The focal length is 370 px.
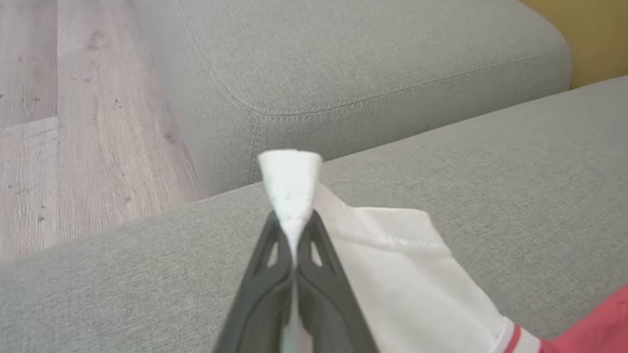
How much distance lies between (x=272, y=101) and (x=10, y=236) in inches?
23.30

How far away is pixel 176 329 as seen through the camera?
0.187m

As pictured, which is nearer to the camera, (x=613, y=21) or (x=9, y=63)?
(x=613, y=21)

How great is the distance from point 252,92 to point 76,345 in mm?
299

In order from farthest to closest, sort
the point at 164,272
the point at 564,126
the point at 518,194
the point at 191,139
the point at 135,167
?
the point at 135,167 > the point at 191,139 > the point at 564,126 > the point at 518,194 > the point at 164,272

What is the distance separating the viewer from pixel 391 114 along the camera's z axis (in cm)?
43.8

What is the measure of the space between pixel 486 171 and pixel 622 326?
0.428 feet

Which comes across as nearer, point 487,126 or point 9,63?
point 487,126

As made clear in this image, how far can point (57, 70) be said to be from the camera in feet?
3.285

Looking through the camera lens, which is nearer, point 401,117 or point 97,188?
point 401,117

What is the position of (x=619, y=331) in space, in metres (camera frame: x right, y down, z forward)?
(0.158, 0.080, 0.191)

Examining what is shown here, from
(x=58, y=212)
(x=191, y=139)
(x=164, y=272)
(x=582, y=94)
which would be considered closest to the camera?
(x=164, y=272)

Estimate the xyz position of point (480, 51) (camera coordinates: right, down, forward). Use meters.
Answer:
(0.213, -0.161, 0.489)

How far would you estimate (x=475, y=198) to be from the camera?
266 mm

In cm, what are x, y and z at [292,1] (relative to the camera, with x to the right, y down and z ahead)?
(-3.0, -24.2, 51.4)

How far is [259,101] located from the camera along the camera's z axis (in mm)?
404

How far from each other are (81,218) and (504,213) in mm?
707

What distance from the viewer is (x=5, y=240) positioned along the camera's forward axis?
625mm

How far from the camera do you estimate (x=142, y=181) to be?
74.2 centimetres

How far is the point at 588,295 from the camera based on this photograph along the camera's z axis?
20.9cm

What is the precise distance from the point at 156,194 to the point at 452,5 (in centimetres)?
61.2

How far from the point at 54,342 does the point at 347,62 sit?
379 millimetres

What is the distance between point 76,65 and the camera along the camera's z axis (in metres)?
1.023
